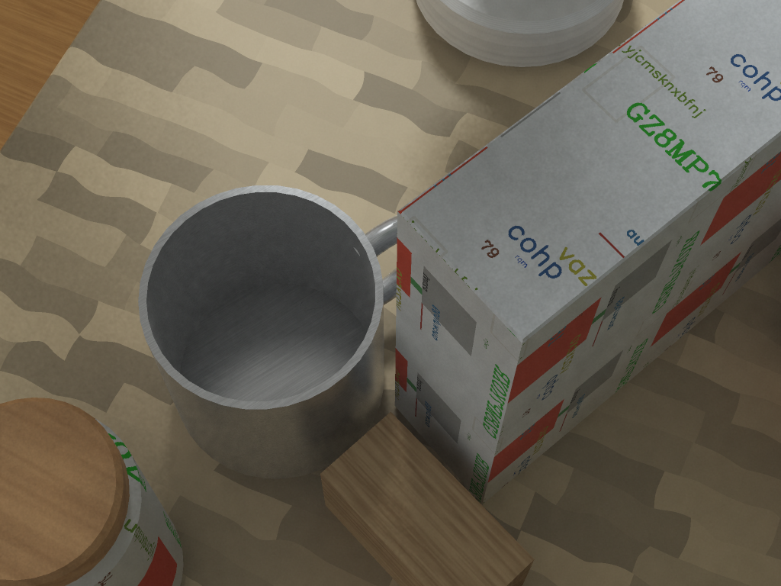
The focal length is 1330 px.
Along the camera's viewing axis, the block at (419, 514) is 50.1 cm out.
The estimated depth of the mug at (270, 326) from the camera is 57.8 cm.
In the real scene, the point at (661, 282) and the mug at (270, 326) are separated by 18.9 cm, point to point.
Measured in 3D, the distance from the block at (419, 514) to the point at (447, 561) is 2.1 cm.
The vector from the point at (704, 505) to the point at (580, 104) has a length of 21.1 cm.
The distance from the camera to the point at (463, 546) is 49.6 cm.
